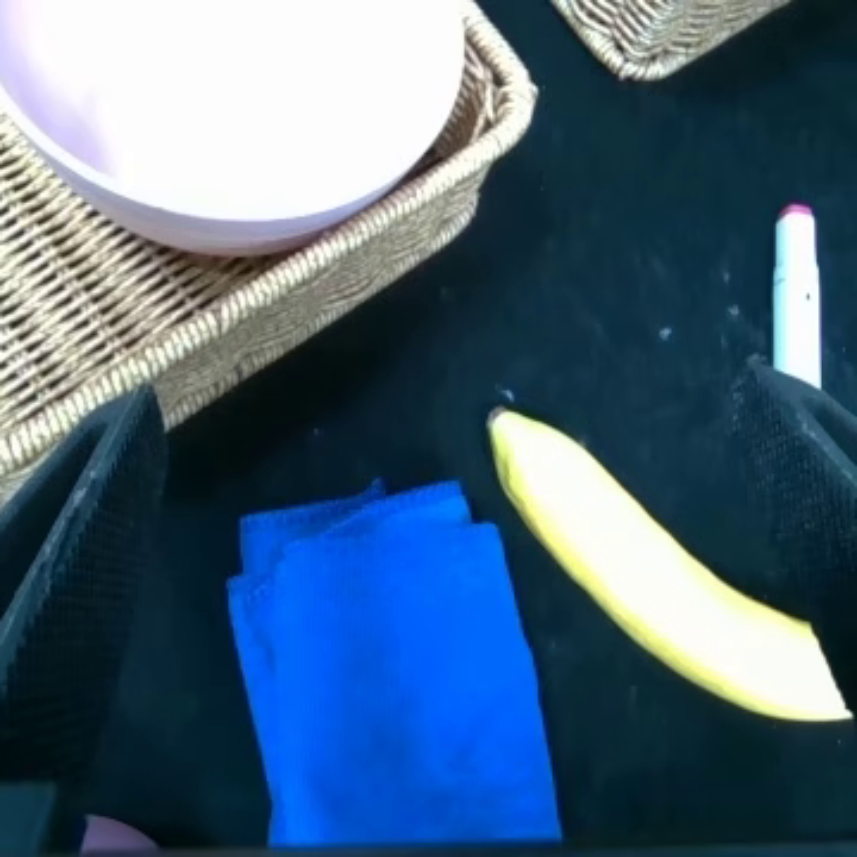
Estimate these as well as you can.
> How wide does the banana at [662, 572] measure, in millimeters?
Approx. 36 millimeters
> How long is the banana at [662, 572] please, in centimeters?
Approx. 15.1 centimeters
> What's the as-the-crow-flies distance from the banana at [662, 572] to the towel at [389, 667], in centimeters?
Approx. 10.4 centimeters
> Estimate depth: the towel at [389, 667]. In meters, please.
Approx. 0.232 meters
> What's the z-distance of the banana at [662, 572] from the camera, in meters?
Approx. 0.267 meters
